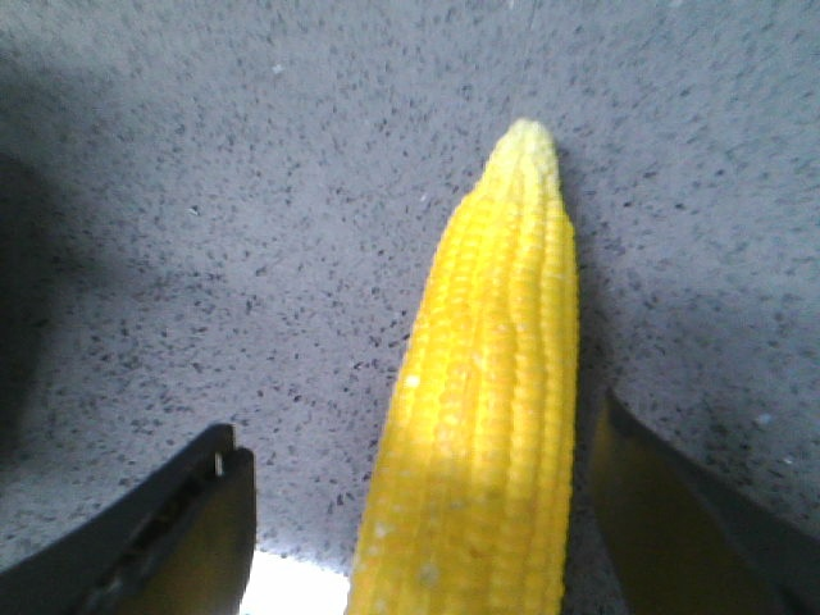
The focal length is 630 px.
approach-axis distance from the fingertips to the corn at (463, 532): 1.7 centimetres.
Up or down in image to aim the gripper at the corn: Down.
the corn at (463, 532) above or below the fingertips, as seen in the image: Below.
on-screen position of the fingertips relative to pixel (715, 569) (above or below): Above.
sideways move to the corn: Right 1.0 centimetres.
